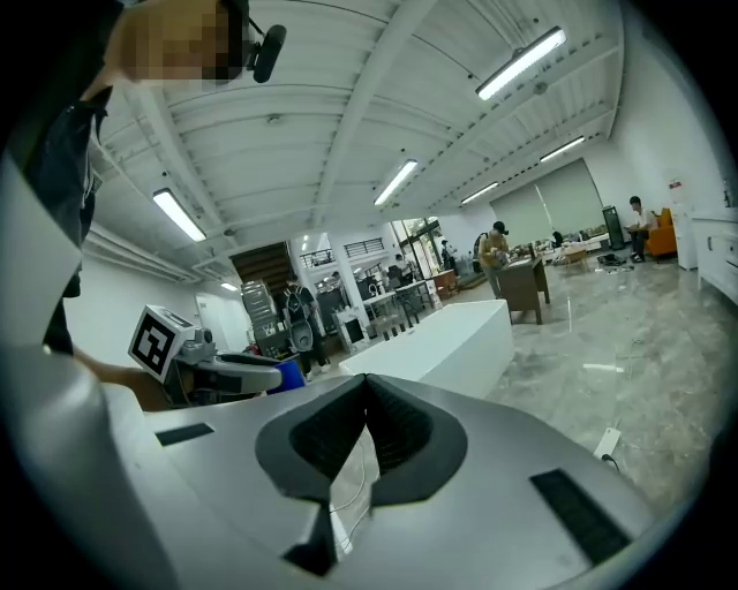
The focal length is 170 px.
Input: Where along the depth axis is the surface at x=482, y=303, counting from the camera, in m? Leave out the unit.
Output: 1.605
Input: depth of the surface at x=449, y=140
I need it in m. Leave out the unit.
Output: 2.127
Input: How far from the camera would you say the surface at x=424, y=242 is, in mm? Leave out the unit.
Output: 5192
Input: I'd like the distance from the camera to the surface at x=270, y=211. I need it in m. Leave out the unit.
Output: 2.717
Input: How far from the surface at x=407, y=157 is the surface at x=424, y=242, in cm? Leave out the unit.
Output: 304.7
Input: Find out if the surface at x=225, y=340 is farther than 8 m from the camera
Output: no
